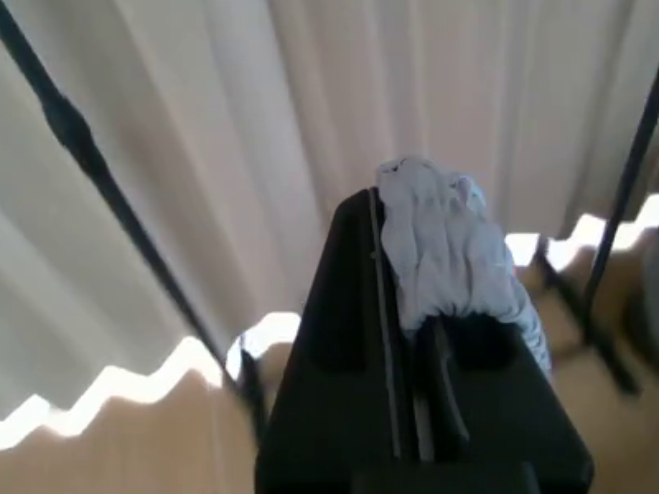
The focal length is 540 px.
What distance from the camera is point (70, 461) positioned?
118.1cm

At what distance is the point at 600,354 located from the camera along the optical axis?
43.46 inches

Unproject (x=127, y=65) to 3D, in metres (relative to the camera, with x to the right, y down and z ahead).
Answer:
(-0.260, -0.236, 0.692)

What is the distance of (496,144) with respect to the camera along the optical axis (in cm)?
92.6

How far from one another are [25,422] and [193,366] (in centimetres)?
39.4

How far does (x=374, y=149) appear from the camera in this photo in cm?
86.0

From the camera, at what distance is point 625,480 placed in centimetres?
97.3

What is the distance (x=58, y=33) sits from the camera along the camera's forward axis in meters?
0.614

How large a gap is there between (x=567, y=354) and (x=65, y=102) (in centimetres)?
104.5

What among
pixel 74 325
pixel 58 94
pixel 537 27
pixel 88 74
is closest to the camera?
pixel 58 94

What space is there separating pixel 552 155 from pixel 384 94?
0.432 metres

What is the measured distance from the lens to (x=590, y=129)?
0.976 m

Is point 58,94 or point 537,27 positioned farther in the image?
point 537,27

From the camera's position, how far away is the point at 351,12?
2.210ft

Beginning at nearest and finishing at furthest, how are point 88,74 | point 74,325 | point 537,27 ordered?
point 88,74 → point 537,27 → point 74,325

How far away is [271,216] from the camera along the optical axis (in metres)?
0.922

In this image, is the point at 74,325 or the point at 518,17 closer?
the point at 518,17

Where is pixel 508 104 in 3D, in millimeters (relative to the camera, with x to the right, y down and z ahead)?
(299, -240, 879)

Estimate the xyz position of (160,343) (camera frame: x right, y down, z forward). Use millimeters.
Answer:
(-357, 202, 1156)

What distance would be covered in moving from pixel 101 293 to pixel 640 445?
3.411 ft

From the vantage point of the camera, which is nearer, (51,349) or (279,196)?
(279,196)

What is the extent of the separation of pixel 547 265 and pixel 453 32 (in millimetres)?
682

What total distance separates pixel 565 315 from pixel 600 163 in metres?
0.343
